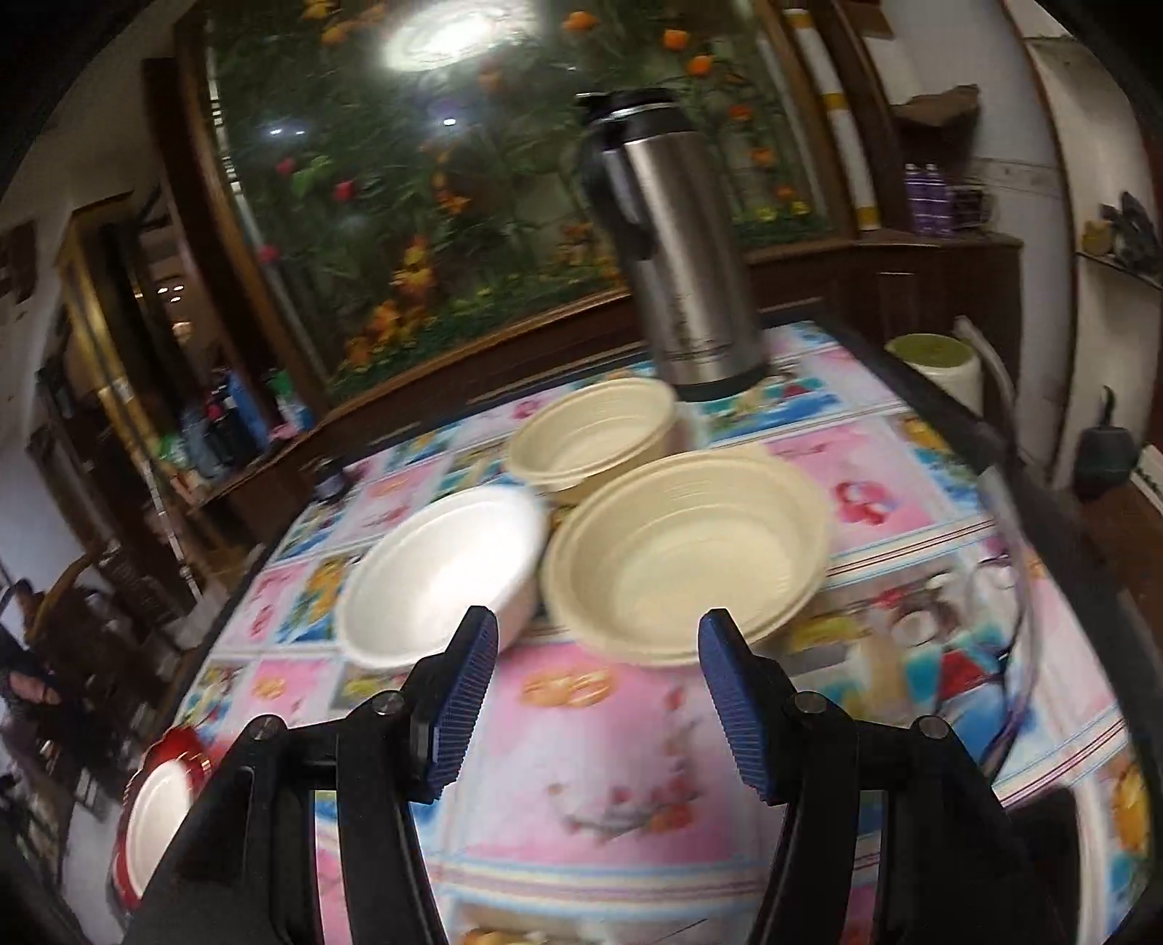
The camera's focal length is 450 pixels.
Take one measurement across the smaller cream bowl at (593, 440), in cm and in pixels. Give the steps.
True size ≈ 13.8 cm
Opposite edges: (515, 479), (673, 395)
Apparent size = √((673 − 515)² + (479 − 395)²) = 179 px
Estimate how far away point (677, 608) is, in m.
0.24
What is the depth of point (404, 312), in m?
1.20
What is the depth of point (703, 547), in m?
0.27
